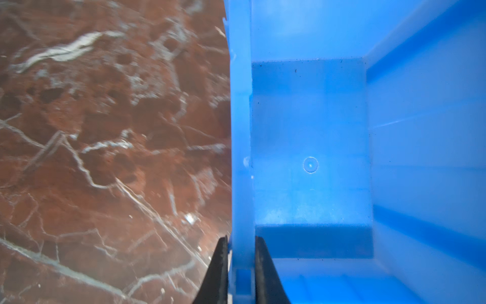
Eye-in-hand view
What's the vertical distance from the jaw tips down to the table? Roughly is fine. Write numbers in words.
ten centimetres
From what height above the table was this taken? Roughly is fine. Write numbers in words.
nineteen centimetres
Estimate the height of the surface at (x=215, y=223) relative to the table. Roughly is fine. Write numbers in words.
zero centimetres
